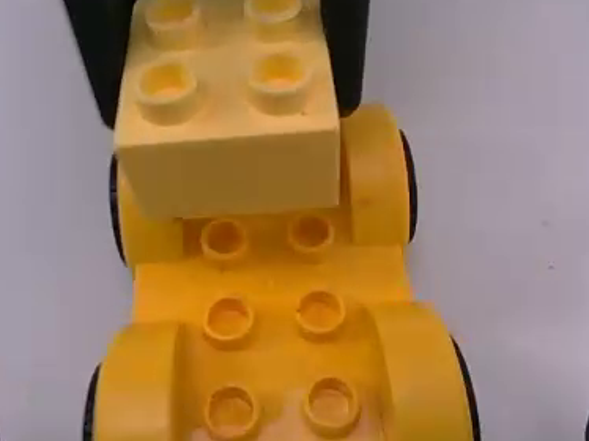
Query: Sideways and up-down adjustment to point the claw at the paler yellow block at (229, 115)? A rough figure will do.
Result: Left: 9 mm, then up: 42 mm
Query: Sideways and up-down adjustment to point the claw at the curved yellow block at (426, 403)? A rough figure will do.
Result: Right: 20 mm, then up: 6 mm
Query: Give the depth of the curved yellow block at (426, 403) relative to the camera. A rough figure will do.
Result: 89 mm
Query: Work out how far the paler yellow block at (229, 115) is from the camera's viewpoint. A rough figure will do.
Result: 91 mm
